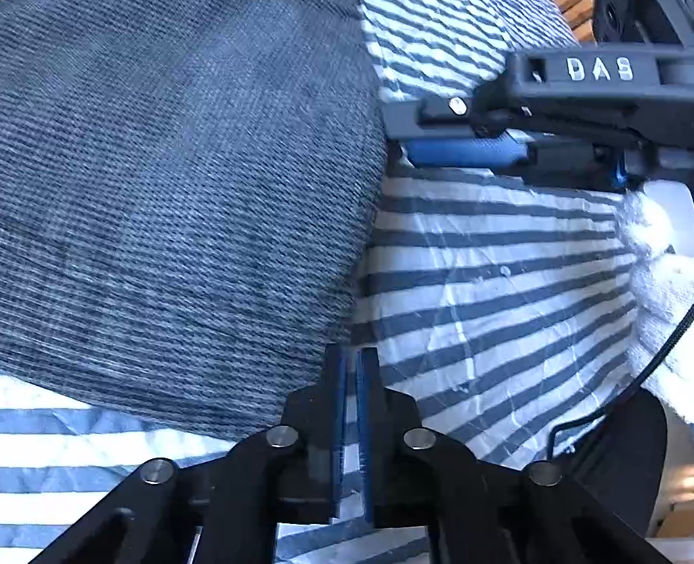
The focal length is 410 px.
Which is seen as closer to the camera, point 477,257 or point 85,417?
point 85,417

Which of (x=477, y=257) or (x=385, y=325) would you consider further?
(x=477, y=257)

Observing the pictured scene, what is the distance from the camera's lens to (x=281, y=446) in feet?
0.25

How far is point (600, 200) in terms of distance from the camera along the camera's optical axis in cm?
37.6

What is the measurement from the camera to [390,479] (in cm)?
7.2

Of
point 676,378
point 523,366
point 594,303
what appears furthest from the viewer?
point 594,303

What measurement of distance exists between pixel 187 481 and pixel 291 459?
0.071 ft

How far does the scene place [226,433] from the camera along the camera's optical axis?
0.14 m

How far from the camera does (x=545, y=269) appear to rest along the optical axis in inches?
10.70

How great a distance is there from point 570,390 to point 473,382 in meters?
0.11

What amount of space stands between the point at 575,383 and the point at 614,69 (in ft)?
0.75

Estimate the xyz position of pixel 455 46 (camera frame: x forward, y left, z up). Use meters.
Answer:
(0.299, -0.095, 0.205)

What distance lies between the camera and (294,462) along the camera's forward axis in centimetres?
7.5

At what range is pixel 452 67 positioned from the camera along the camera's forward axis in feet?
0.92

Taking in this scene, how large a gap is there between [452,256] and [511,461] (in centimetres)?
12.4

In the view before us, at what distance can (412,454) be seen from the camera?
0.246ft

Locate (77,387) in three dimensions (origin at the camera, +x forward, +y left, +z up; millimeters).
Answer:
(110, 90, -38)

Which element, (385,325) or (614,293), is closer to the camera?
(385,325)

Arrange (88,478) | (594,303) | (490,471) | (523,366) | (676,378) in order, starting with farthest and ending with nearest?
(594,303) → (523,366) → (676,378) → (88,478) → (490,471)

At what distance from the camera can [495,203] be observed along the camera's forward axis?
25.5 cm

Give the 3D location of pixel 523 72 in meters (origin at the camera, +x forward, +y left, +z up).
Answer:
(0.108, -0.057, 0.066)

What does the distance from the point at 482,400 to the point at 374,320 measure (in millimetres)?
80

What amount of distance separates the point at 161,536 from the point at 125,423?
8.5 centimetres
